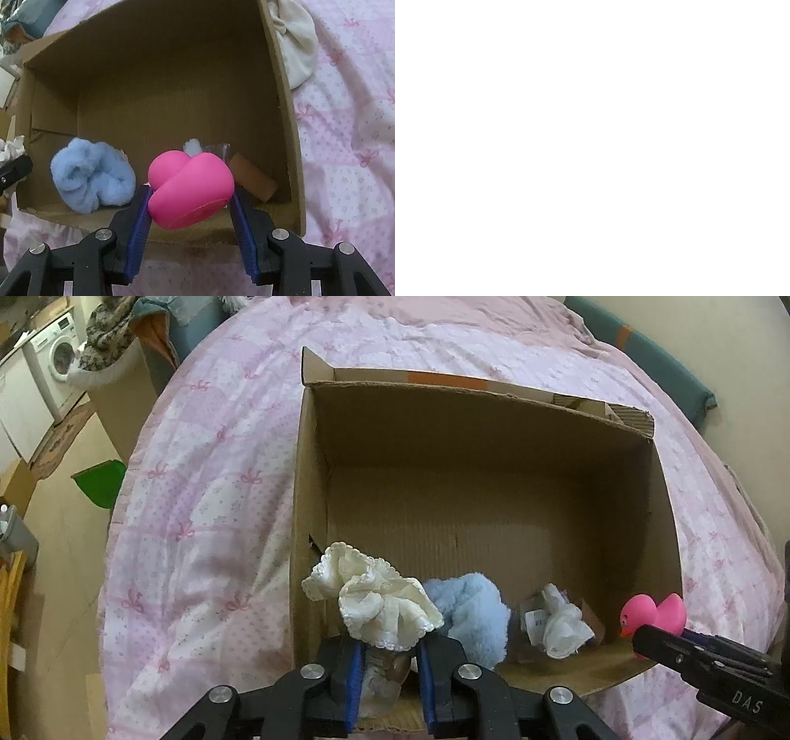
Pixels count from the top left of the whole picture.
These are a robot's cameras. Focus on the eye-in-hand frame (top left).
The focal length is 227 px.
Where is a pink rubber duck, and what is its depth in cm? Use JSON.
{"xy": [190, 189], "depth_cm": 9.9}
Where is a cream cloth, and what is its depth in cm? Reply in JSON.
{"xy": [295, 41], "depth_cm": 23.5}
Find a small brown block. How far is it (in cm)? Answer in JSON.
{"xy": [252, 178], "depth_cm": 19.8}
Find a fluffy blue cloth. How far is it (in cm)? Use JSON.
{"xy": [93, 174], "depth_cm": 20.7}
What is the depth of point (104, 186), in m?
0.213
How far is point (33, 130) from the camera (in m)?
0.236
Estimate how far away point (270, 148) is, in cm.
20.2
